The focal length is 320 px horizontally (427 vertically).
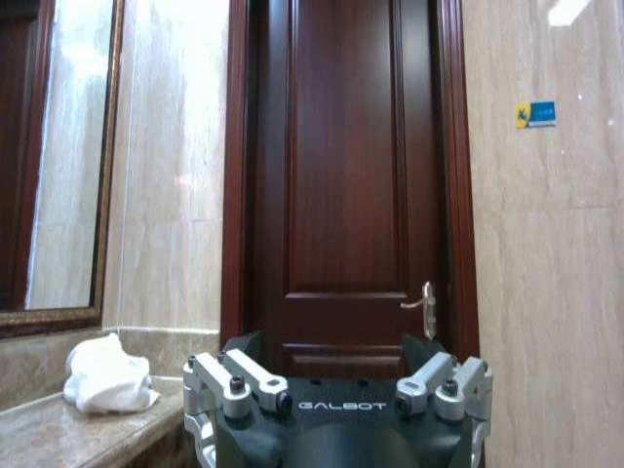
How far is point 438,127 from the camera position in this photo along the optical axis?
3.578 feet

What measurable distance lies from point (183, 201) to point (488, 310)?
1017 mm

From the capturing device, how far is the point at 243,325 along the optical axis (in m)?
1.011

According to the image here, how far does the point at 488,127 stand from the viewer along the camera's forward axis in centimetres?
101.3

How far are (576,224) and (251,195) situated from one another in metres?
1.032

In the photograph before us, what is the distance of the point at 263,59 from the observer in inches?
48.29

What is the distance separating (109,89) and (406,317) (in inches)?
43.84

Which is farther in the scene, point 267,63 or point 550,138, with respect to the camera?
point 267,63

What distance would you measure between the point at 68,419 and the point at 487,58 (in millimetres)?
1359

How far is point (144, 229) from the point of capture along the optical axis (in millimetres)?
1083

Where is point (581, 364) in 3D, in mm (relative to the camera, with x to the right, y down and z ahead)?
(763, 277, 909)

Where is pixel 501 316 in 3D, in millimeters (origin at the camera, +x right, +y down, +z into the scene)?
(553, 180, 944)

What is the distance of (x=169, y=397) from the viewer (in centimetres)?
85.3

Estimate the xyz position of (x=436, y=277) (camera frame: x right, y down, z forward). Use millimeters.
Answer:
(399, 103, 1059)

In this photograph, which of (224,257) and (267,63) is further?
(267,63)

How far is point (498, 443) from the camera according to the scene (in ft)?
2.967

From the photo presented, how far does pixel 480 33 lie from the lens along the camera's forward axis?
105.0 centimetres

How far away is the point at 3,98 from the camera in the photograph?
1.207 m

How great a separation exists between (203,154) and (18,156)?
71.2 centimetres

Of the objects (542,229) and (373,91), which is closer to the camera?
(542,229)

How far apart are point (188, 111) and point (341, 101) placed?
553 millimetres
